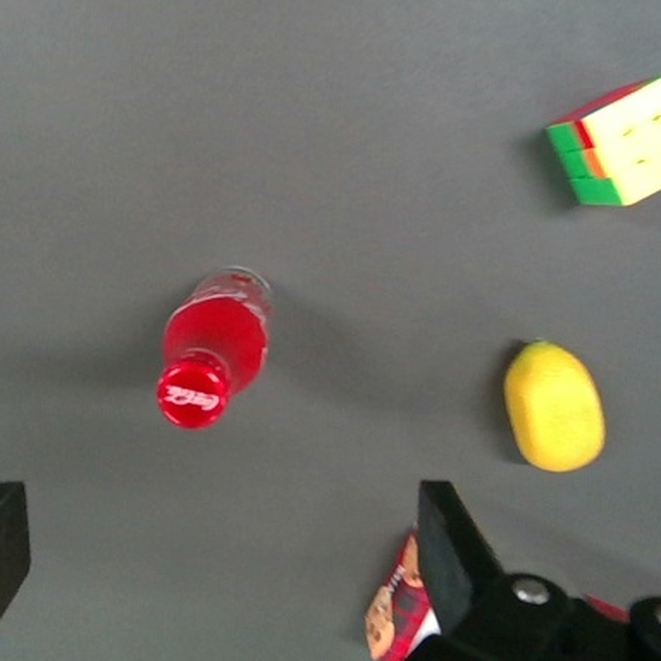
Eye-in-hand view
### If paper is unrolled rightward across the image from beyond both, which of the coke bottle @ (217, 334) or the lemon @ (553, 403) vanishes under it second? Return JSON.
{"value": "the lemon"}

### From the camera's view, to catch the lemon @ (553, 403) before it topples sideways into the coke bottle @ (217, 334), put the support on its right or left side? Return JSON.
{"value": "left"}

